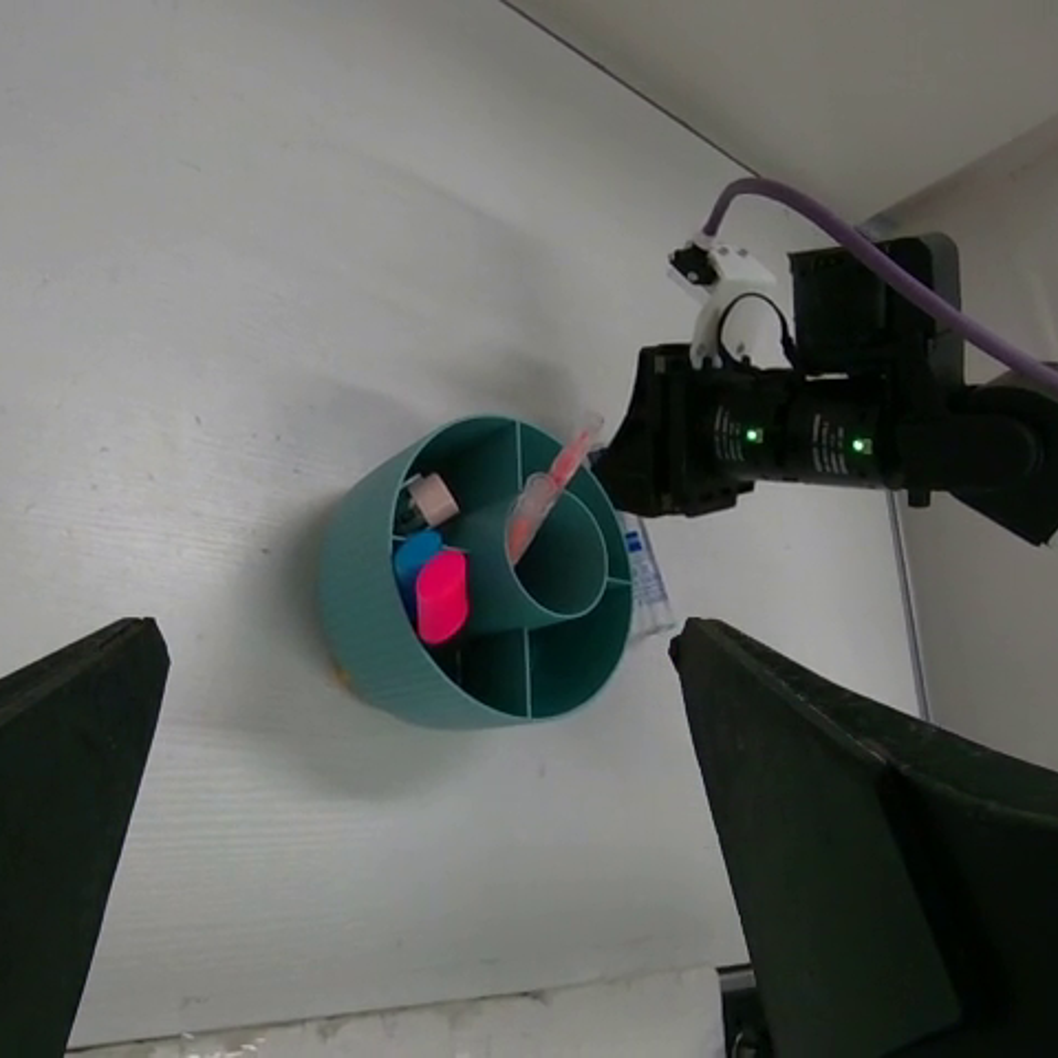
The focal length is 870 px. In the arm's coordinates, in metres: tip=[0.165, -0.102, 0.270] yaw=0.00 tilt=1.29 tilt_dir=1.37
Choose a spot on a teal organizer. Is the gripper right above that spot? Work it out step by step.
Teal organizer: pixel (576, 560)
Spot straight below the gripper: (70, 757)
Error right in the image ≈ 0.193 m
Error up in the image ≈ 0.094 m
Image right, in the arm's axes = (cos(yaw), sin(yaw)) = (cos(0.00), sin(0.00)) = (1.000, 0.000)
Image up, in the arm's axes = (-sin(yaw), cos(yaw)) = (0.000, 1.000)
Move = error right × image right + error up × image up = 0.193 × (1.000, 0.000) + 0.094 × (0.000, 1.000) = (0.193, 0.094) m
Goal = tip + move = (0.165, -0.102) + (0.193, 0.094) = (0.358, -0.008) m
Length of the move = √(0.193² + 0.094²) = 0.215 m
Lined up (within 0.02 m)? 0.215 ≥ 0.02, so no
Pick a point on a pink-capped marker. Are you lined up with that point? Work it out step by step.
Pink-capped marker: pixel (439, 589)
Spot straight below the gripper: (70, 757)
Error right in the image ≈ 0.108 m
Error up in the image ≈ 0.063 m
Image right, in the arm's axes = (cos(yaw), sin(yaw)) = (cos(0.00), sin(0.00)) = (1.000, 0.000)
Image up, in the arm's axes = (-sin(yaw), cos(yaw)) = (0.000, 1.000)
Move = error right × image right + error up × image up = 0.108 × (1.000, 0.000) + 0.063 × (0.000, 1.000) = (0.108, 0.063) m
Goal = tip + move = (0.165, -0.102) + (0.108, 0.063) = (0.273, -0.039) m
Length of the move = √(0.108² + 0.063²) = 0.125 m
Lined up (within 0.02 m)? 0.125 ≥ 0.02, so no
